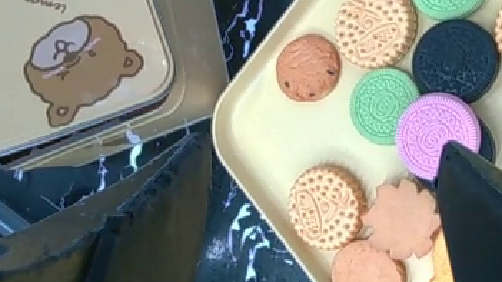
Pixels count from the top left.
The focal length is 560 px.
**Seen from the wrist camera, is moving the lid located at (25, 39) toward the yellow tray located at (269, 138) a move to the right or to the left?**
Right.

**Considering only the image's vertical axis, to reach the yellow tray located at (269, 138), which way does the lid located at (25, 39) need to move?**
Down.

